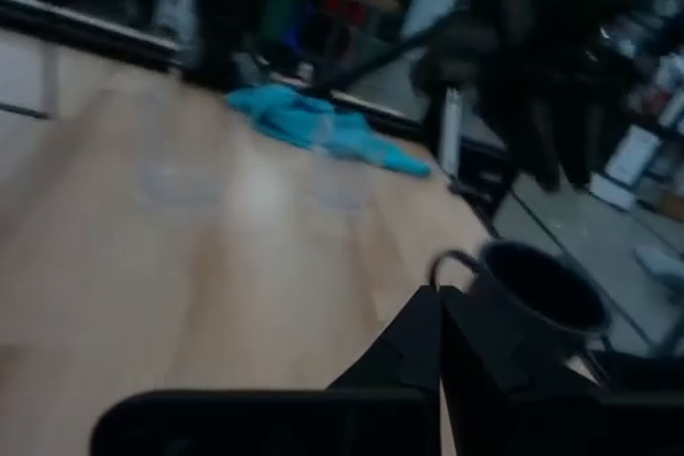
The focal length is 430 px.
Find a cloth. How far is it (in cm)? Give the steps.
Position in the image: (286, 115)
Opposite edges: (231, 93), (429, 169)
Span in pixels = sqrt((429 - 231)**2 + (169 - 93)**2) = 212 px
True span ~ 31.0 cm
Depth = focal length * true span / span in pixels = 430 * 31.0 / 212 = 62.9 cm
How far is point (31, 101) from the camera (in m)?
0.426
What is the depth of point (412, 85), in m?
0.275
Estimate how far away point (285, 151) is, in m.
0.550
